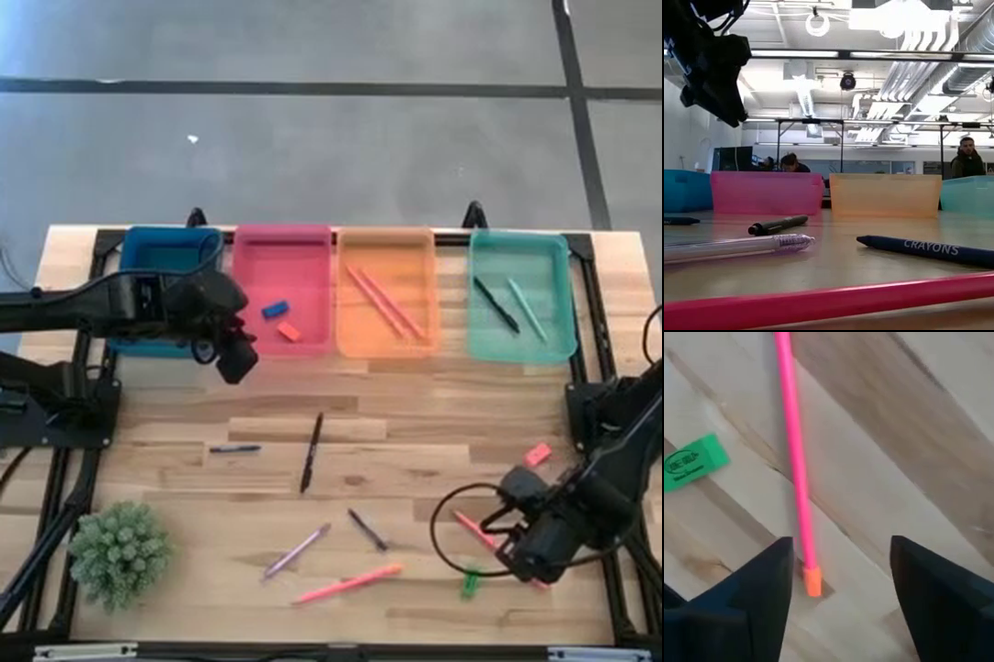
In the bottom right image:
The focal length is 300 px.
[request] How distant is the pink pencil at (791,442) from the gripper fingertips (cm)? Answer in a sentence.
[reply] The gap from the gripper tips to the pink pencil at (791,442) is around 8.3 centimeters.
[request] What's the lateral misalignment of the printed green eraser at (688,462) relative to the jaws (cm)? Answer in a sentence.
[reply] In the left-right direction, the printed green eraser at (688,462) is displaced from the claw by 8.9 centimeters left.
[request] How far above or below the gripper's pointing line does the printed green eraser at (688,462) sit in the in-hand camera (cm)? Answer in a sentence.
[reply] According to the wrist camera, the printed green eraser at (688,462) sits relative to the claw's center line at 1.3 centimeters up.
[request] What's the distance to the printed green eraser at (688,462) from the camera position (cm)? Answer in a sentence.
[reply] The estimated depth of the printed green eraser at (688,462) from the camera is 18.0 centimeters.
